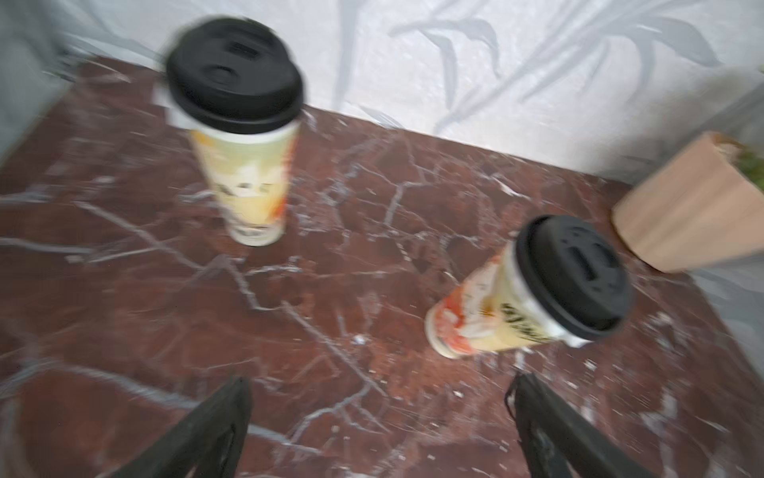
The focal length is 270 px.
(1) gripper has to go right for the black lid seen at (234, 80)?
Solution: No.
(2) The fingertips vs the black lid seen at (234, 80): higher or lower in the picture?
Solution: Lower.
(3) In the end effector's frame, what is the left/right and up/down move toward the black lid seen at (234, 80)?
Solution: Left by 9.1 cm and up by 9.5 cm.
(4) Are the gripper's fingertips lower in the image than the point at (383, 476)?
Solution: No.
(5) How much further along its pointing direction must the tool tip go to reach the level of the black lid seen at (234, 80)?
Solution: 13.0 cm.
